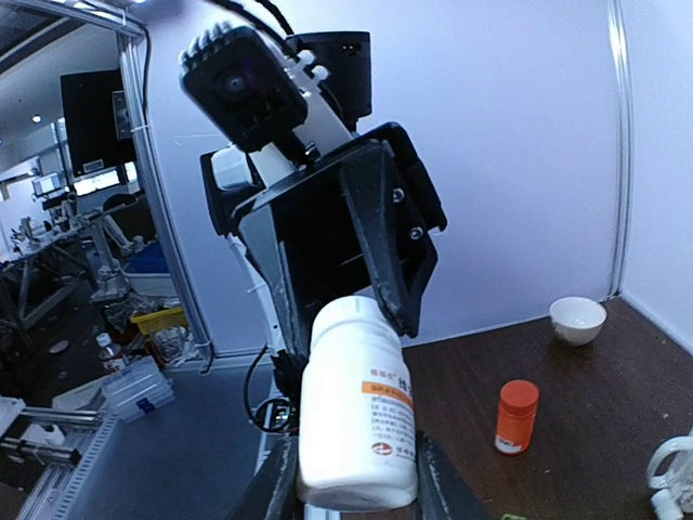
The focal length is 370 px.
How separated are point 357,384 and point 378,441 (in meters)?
0.016

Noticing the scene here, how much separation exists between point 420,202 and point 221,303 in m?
0.657

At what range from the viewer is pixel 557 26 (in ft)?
1.869

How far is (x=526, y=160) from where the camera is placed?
67.3 centimetres

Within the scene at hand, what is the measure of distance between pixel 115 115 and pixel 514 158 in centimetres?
86.8

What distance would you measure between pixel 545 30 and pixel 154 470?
1.093 m

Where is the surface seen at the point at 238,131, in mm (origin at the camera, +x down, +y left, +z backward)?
(-54, 48, -147)

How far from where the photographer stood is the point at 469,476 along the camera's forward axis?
1.403ft

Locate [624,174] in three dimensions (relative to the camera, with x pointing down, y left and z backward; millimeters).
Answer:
(-191, -633, -677)

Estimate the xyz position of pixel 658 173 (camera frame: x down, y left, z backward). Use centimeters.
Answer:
(-17.8, -65.6, -58.0)

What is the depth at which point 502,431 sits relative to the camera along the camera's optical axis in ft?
1.423

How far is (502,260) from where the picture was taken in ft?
2.456

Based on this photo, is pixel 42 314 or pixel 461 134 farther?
pixel 42 314

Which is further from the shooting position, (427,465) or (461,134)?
(461,134)

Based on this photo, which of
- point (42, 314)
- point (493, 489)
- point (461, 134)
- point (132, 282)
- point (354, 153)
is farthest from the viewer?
point (42, 314)

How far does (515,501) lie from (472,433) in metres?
0.137

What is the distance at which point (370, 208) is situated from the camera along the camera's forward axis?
138 mm

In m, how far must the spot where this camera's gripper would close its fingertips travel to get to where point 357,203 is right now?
0.091

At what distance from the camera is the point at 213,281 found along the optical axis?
731 mm

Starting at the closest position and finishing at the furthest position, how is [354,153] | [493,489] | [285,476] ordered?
[285,476], [354,153], [493,489]

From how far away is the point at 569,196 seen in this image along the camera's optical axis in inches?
27.77

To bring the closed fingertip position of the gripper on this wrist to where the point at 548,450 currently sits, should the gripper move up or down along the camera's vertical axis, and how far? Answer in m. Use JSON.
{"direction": "down", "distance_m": 0.225}

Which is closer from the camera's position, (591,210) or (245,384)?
(245,384)

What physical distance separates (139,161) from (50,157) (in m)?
3.896

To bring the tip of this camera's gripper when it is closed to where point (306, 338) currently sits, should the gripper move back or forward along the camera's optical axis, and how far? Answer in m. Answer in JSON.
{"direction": "forward", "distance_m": 0.032}

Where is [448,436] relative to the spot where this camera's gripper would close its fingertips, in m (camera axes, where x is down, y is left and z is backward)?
(0.218, -0.147, -0.411)

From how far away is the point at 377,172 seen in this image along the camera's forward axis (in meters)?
0.147
